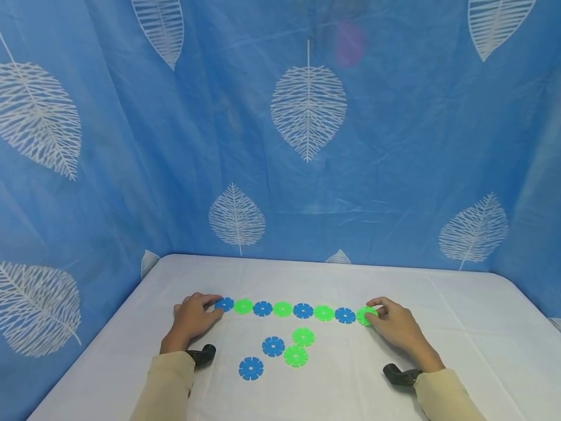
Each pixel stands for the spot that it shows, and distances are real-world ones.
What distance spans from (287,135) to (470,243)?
22.12 inches

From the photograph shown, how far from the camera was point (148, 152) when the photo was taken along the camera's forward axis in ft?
2.186

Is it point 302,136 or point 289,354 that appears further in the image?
point 302,136

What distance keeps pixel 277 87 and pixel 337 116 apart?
151mm

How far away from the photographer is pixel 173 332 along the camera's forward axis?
55.0 centimetres

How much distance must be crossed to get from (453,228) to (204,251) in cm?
69.6

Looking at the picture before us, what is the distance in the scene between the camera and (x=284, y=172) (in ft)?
2.261

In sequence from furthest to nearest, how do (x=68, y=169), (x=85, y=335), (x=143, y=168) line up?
1. (x=143, y=168)
2. (x=85, y=335)
3. (x=68, y=169)

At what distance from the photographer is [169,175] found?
2.320 ft

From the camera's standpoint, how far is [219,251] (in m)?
0.849

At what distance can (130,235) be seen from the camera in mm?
705

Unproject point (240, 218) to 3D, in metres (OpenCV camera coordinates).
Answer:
(-0.115, 0.026, 0.776)

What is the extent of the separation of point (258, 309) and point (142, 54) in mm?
688

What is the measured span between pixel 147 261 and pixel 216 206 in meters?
0.277

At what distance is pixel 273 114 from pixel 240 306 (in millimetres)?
516

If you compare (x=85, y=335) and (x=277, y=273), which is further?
(x=277, y=273)

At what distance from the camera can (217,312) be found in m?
0.647

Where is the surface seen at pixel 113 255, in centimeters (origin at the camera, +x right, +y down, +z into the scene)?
(-40.9, 12.2, 64.7)

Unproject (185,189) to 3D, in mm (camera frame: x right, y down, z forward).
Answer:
(-259, -63, 731)

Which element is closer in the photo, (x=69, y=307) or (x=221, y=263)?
(x=69, y=307)

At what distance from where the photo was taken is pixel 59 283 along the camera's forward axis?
1.664 ft

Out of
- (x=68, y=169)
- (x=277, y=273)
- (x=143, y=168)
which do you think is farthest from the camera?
(x=277, y=273)

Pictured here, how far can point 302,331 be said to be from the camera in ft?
1.996
